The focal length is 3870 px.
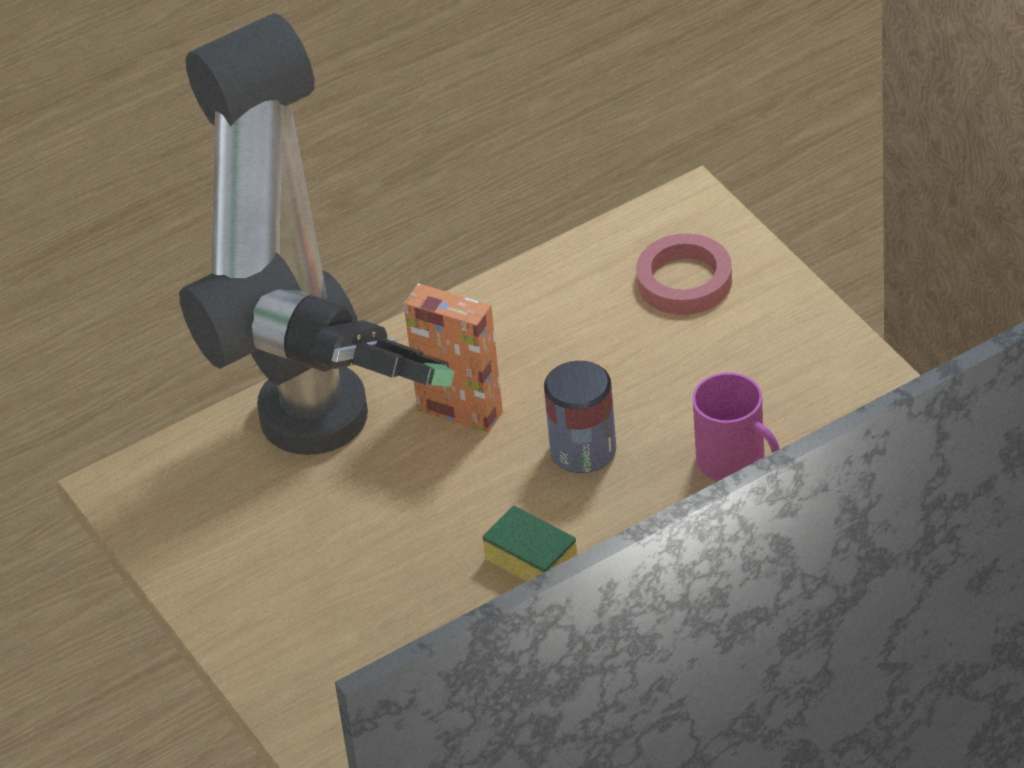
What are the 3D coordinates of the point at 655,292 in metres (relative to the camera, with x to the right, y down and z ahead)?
(0.164, -0.105, 4.430)

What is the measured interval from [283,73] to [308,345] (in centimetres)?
28.4

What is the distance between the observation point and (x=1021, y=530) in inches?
160.97

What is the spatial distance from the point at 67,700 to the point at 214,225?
148.2 cm

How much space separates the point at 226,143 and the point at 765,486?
0.68m

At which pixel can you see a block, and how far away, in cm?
(440, 375), 392.6 cm

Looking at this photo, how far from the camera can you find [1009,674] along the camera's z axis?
424.8 centimetres

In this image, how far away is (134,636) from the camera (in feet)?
17.72

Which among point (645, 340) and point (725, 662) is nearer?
point (725, 662)

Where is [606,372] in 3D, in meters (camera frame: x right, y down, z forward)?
(0.103, -0.013, 4.228)

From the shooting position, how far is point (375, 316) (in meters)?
5.81

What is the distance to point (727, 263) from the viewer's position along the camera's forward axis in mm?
4455

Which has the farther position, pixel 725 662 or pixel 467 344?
pixel 467 344

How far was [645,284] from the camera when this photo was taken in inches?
174.81

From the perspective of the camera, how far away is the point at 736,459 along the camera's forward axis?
422.1cm

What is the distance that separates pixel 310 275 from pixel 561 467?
0.36m

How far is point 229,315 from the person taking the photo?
3968 mm

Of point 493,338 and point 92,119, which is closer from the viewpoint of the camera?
point 493,338
